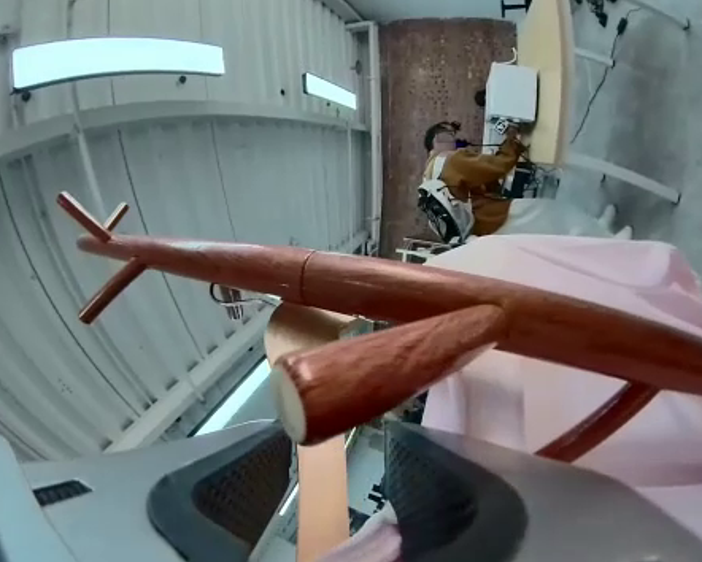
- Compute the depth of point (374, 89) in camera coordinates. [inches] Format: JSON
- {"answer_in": 134.7}
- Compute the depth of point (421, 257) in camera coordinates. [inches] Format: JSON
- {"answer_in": 163.5}
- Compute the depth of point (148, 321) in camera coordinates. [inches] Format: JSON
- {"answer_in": 53.4}
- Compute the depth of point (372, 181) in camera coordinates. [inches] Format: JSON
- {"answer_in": 159.9}
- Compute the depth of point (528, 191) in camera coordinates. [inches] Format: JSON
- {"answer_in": 97.0}
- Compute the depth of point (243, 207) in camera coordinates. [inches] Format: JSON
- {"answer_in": 80.9}
